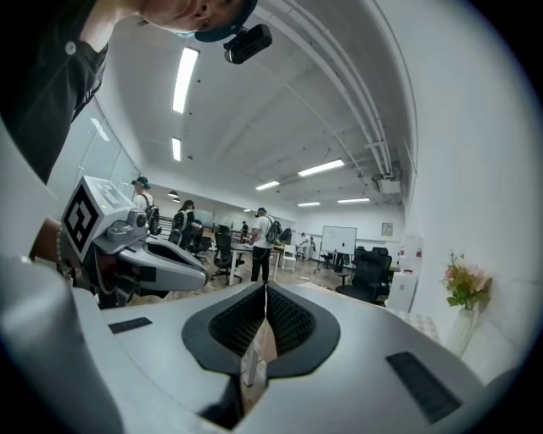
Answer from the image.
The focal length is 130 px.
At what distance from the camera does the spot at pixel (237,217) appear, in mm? 5643
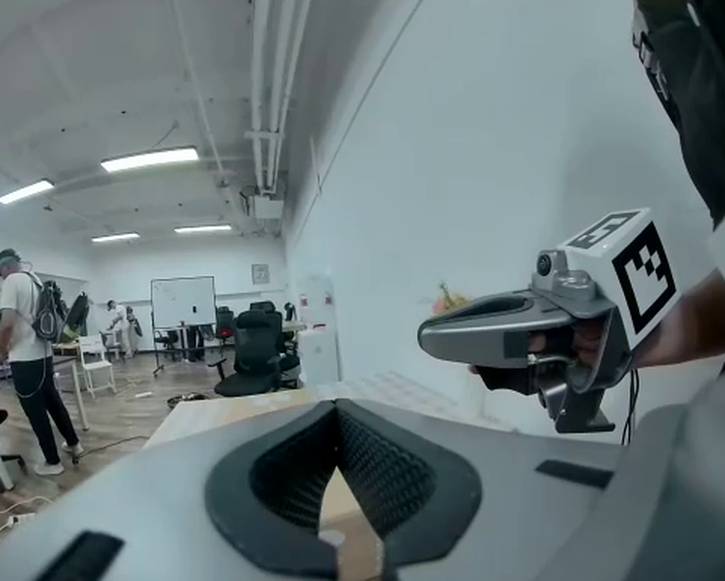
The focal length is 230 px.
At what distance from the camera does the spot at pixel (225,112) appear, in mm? 2047
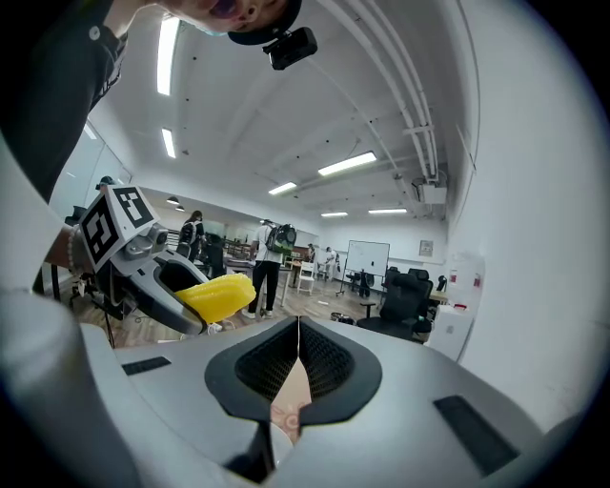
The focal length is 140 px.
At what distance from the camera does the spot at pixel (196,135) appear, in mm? 2832
